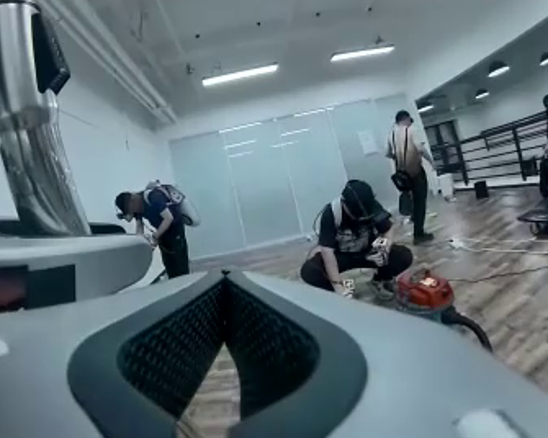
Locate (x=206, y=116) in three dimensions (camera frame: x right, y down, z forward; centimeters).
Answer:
(-123.1, -188.4, 419.5)

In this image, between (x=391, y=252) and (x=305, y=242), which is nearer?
(x=391, y=252)

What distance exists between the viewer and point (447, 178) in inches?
177.19

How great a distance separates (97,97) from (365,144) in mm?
4602

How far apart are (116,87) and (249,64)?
2.40 meters

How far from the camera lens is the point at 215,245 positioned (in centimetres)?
446.1

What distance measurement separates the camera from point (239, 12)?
2701 mm

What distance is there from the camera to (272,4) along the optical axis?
271.0cm

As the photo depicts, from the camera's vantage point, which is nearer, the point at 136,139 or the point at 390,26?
the point at 136,139

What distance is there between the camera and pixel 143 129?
11.705 feet

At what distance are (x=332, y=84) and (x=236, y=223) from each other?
330.2 centimetres

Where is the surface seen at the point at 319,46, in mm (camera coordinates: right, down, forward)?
(987, -3143, 3913)

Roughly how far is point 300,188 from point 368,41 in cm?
324.4

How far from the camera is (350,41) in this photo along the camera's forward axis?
12.969 ft

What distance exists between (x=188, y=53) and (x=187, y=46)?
0.12 metres

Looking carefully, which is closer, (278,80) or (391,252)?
(391,252)

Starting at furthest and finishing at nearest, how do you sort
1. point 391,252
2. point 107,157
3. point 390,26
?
point 390,26, point 107,157, point 391,252

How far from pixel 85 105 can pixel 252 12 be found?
8.876 ft

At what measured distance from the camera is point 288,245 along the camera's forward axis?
14.109 ft

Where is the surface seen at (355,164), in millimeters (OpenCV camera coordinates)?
(1586, -993, 4648)

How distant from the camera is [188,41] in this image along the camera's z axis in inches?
118.74

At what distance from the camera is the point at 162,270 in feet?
11.82

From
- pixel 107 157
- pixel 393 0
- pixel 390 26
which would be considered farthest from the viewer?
pixel 390 26
